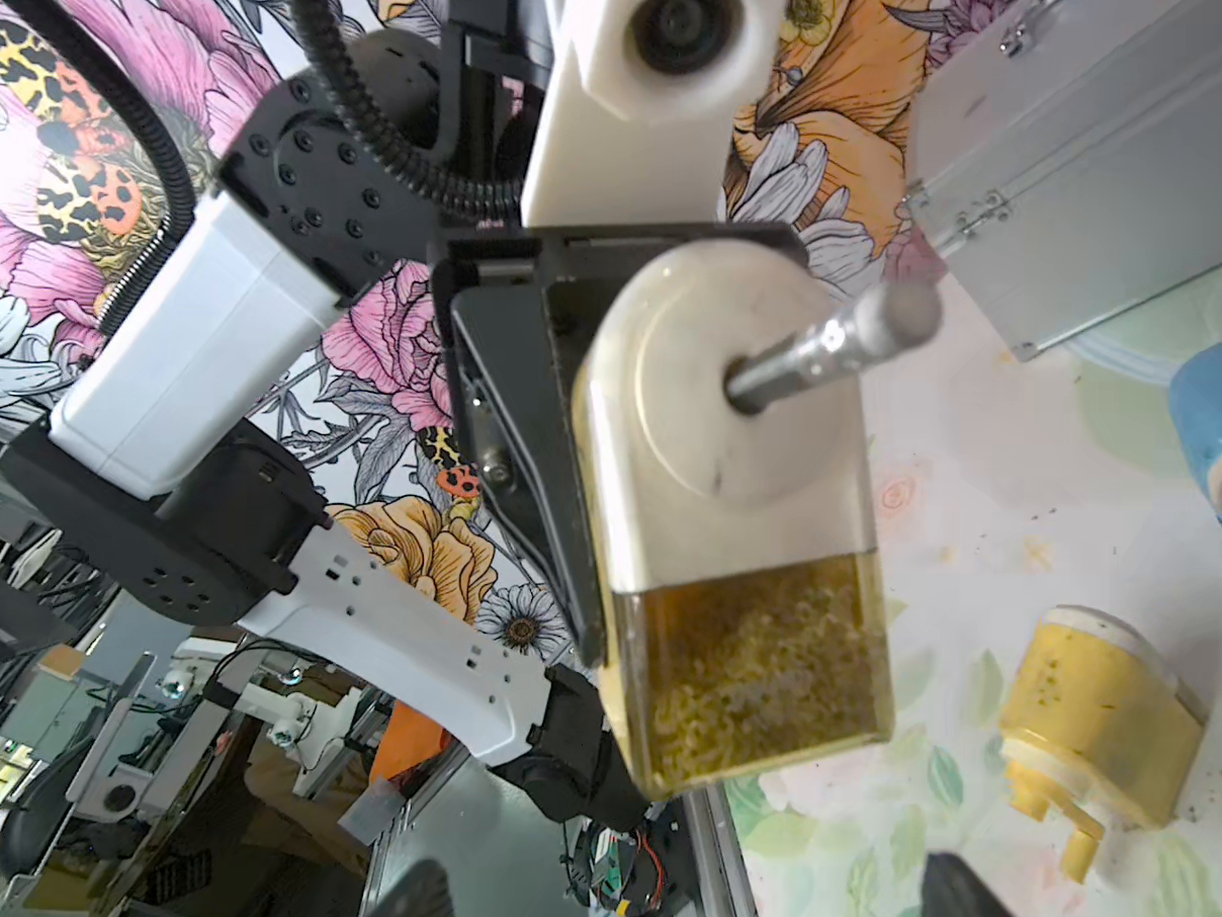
(1) How wide is the yellow sharpener near x=1101, y=725 from the gripper's point of view, in cm?
Solution: Just about 8.0 centimeters.
